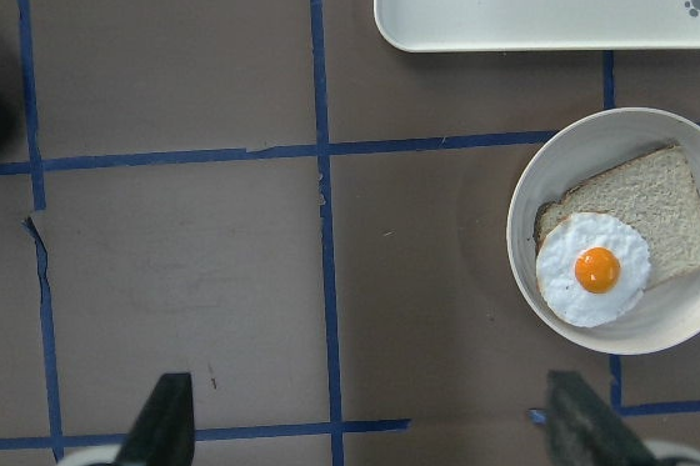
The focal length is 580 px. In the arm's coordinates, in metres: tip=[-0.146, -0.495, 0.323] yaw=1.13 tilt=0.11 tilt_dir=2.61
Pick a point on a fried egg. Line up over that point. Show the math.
Fried egg: at (593, 261)
Spot straight below the gripper: (334, 245)
Gap right in the picture: about 0.204 m
Gap up in the picture: about -0.012 m
Picture right, in the arm's axes = (cos(yaw), sin(yaw)) = (cos(1.13), sin(1.13)) = (0.427, 0.904)
Picture up, in the arm's axes = (-sin(yaw), cos(yaw)) = (-0.904, 0.427)
Move = gap right * picture right + gap up * picture up = 0.204 * (0.427, 0.904) + (-0.012) * (-0.904, 0.427) = (0.098, 0.179) m
Goal = tip + move = (-0.146, -0.495) + (0.098, 0.179) = (-0.048, -0.316) m
Length of the move = sqrt(0.098^2 + 0.179^2) = 0.204 m
Already lined up (within 0.02 m)? 0.204 >= 0.02, so no
